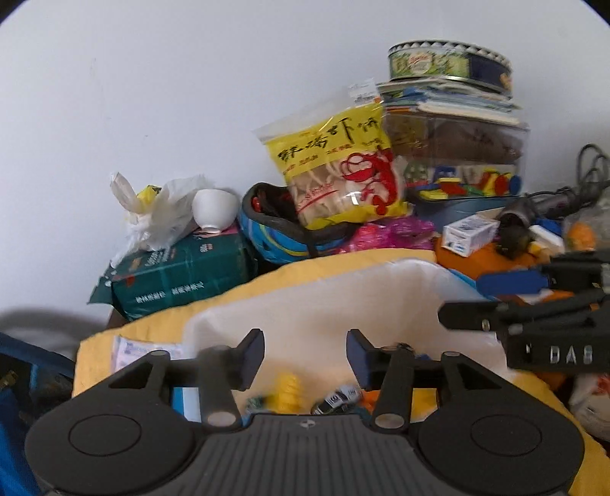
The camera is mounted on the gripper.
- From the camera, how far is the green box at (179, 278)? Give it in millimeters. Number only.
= 452
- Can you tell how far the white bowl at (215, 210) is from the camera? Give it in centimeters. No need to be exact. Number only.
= 50
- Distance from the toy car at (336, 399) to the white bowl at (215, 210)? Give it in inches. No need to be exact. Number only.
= 15
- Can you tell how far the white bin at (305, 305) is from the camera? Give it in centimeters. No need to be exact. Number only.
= 28
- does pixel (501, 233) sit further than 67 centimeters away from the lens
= nope
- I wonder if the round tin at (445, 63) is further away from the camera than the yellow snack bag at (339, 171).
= nope
